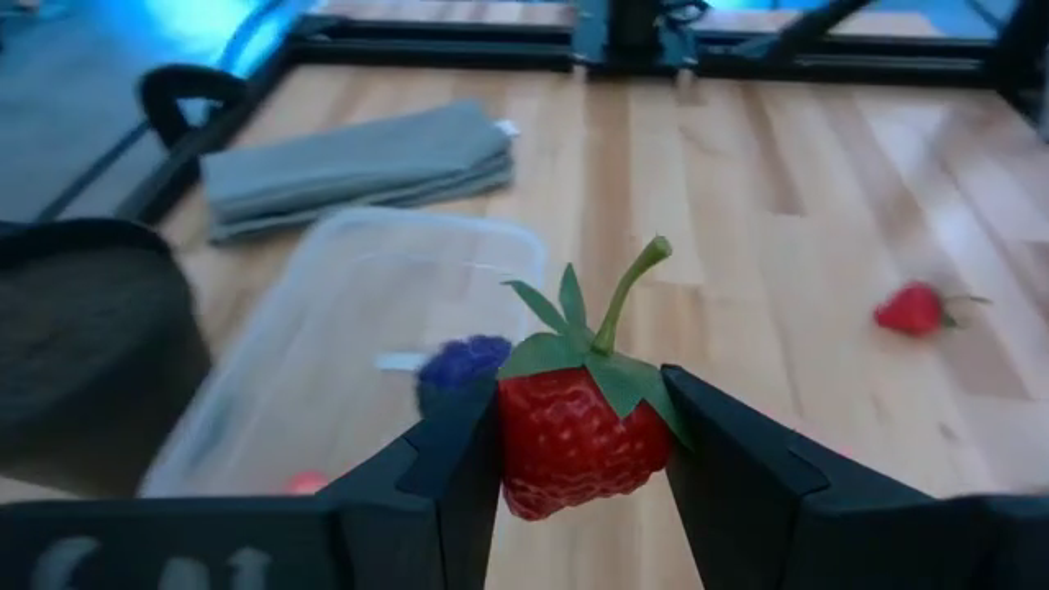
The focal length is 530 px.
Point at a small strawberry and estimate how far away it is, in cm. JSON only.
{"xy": [587, 417], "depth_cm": 8.8}
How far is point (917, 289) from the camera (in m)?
0.317
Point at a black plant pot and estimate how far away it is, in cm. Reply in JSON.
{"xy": [104, 349], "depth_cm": 22.1}
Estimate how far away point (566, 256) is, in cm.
37.4
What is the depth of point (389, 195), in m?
0.406
